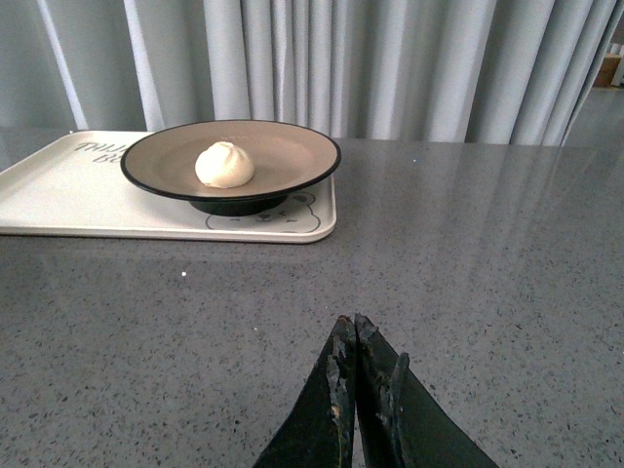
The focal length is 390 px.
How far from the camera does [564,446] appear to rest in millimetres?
202

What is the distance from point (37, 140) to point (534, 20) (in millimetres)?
748

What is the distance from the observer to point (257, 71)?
571 mm

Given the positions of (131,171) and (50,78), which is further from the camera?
(50,78)

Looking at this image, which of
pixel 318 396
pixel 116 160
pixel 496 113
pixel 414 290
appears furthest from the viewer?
pixel 496 113

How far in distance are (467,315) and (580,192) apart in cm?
31.0

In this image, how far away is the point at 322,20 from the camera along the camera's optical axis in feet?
1.728

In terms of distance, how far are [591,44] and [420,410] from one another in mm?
668

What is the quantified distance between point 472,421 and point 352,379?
0.176m

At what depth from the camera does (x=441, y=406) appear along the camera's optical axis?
0.726ft

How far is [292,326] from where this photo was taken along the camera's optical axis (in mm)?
272

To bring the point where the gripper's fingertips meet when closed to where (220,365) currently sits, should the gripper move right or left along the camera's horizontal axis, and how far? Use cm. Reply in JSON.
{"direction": "left", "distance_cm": 6.5}

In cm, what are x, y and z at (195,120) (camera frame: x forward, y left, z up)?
(64.8, 19.6, 19.8)

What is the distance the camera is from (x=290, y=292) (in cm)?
30.3

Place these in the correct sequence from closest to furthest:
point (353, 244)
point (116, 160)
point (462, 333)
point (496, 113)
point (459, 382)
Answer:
point (459, 382), point (462, 333), point (353, 244), point (116, 160), point (496, 113)

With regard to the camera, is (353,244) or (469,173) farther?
(469,173)

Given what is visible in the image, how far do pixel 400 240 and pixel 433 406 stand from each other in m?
0.314

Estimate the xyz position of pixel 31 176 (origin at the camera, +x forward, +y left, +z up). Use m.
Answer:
(0.470, 0.343, 0.076)

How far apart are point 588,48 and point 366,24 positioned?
312mm

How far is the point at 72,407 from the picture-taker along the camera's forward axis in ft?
0.707

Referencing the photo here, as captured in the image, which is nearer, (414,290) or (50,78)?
(414,290)

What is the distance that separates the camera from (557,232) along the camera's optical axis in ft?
1.285

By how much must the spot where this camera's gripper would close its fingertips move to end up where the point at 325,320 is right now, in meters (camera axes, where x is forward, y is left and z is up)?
(0.178, -0.001, -0.036)

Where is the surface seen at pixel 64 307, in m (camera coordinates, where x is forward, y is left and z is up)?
(0.285, 0.183, -0.051)

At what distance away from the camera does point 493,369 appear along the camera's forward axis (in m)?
0.244

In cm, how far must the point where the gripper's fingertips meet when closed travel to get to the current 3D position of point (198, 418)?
15.1

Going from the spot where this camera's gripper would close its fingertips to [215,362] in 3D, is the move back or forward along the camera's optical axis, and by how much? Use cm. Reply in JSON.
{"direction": "forward", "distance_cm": 14.3}
